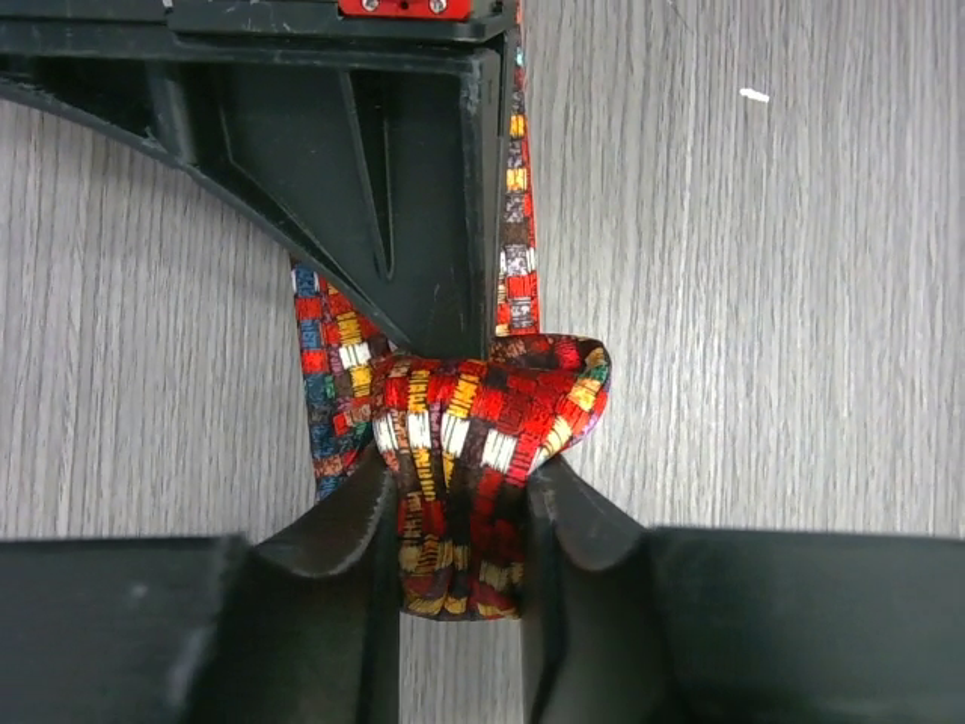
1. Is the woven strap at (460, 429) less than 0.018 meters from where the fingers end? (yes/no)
no
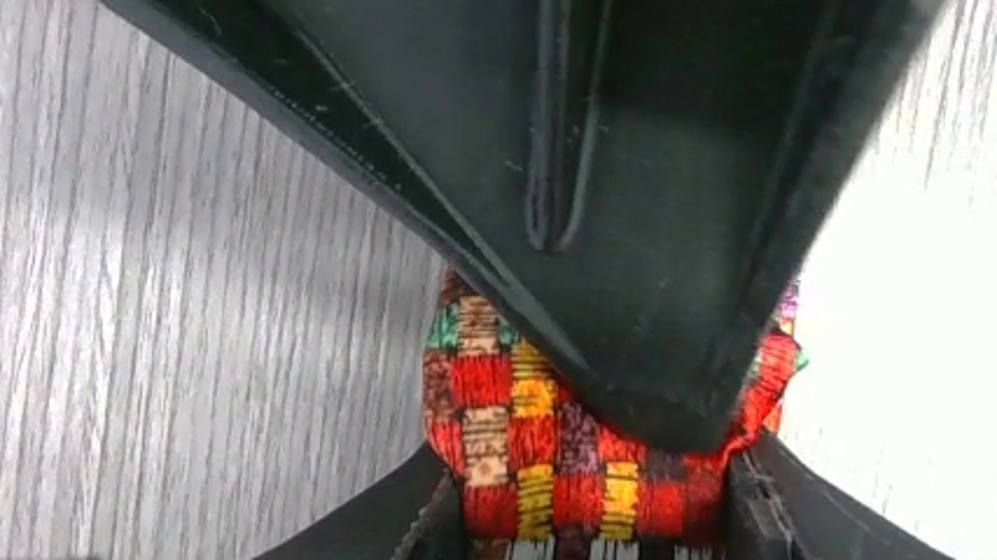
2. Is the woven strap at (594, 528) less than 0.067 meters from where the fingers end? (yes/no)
yes
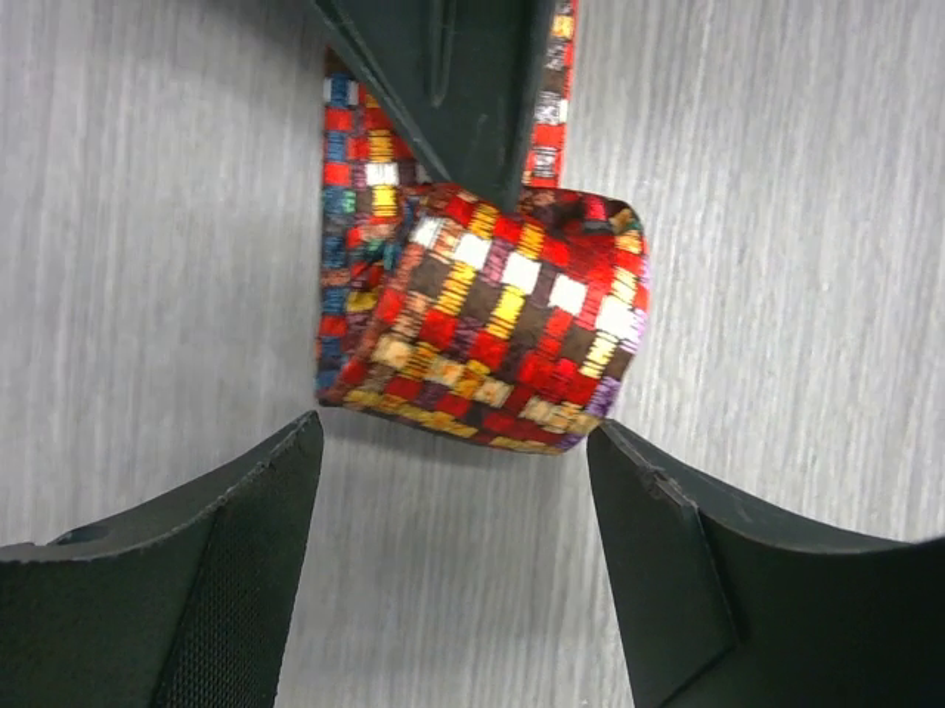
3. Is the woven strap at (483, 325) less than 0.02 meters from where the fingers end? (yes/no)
no
